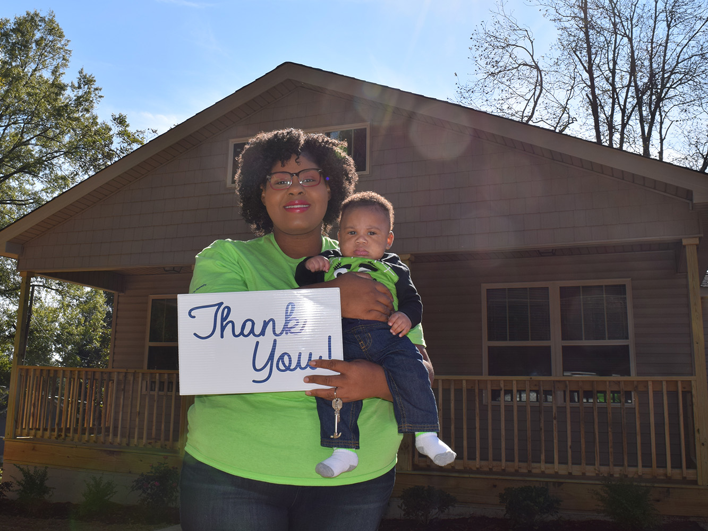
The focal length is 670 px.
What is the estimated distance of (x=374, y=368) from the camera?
165 cm

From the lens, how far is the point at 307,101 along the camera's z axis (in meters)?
9.45

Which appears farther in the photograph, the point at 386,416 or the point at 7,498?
the point at 7,498

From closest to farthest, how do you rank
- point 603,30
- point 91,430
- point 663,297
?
1. point 663,297
2. point 91,430
3. point 603,30

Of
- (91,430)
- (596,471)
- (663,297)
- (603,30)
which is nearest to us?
(596,471)

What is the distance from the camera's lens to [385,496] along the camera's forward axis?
169 centimetres

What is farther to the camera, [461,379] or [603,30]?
[603,30]

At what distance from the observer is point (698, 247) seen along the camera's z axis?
340 inches

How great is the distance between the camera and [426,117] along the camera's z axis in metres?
8.51

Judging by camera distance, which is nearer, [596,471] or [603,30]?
[596,471]

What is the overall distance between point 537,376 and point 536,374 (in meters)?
0.84

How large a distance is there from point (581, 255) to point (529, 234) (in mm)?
1925

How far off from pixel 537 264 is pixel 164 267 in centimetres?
566

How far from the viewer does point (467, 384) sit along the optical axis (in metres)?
8.94

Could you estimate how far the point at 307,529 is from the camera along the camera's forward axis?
1.55 metres

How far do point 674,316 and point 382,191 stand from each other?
13.4ft

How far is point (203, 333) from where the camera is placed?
1587mm

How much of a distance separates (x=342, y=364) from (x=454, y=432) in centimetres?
649

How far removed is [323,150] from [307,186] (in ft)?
0.62

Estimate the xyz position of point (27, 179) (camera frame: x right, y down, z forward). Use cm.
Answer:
(-1188, -312, 2387)

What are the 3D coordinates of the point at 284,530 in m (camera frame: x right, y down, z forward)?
(-0.16, 0.60, 1.52)

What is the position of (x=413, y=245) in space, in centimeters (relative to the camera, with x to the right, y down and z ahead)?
(71, -24, 810)

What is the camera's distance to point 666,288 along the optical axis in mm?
8997
